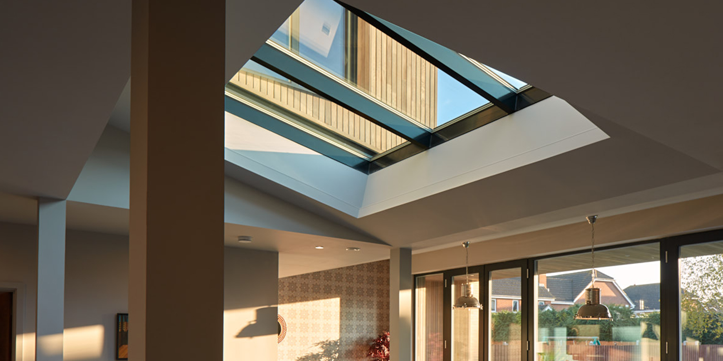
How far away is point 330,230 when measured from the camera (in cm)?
579

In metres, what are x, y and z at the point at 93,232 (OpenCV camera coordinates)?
(-2.71, 0.53, 5.85)

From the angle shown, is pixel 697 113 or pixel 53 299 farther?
pixel 53 299

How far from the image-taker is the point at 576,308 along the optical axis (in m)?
6.77

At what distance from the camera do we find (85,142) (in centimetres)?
315

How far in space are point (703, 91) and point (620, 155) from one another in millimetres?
1096

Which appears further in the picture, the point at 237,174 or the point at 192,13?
the point at 237,174

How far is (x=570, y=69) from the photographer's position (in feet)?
7.84

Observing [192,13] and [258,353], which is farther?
[258,353]

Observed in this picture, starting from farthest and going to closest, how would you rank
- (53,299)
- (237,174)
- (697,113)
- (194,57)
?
(237,174)
(53,299)
(697,113)
(194,57)

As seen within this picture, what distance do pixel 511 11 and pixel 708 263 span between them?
4.38 meters

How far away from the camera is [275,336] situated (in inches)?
273

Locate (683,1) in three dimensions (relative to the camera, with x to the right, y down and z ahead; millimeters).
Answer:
(1078, -601, 1935)

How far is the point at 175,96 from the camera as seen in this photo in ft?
4.01

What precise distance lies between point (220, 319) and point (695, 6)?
1.84 metres

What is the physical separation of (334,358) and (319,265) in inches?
110

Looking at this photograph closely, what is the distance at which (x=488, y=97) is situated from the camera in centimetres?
406

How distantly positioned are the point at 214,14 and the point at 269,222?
13.6 ft

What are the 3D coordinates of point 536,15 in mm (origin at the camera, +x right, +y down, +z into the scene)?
(623, -587, 2053)

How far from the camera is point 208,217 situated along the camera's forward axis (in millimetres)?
1219

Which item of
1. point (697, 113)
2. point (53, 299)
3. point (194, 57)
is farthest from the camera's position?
point (53, 299)

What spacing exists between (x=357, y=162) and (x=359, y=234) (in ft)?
2.94

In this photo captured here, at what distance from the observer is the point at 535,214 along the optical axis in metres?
4.77
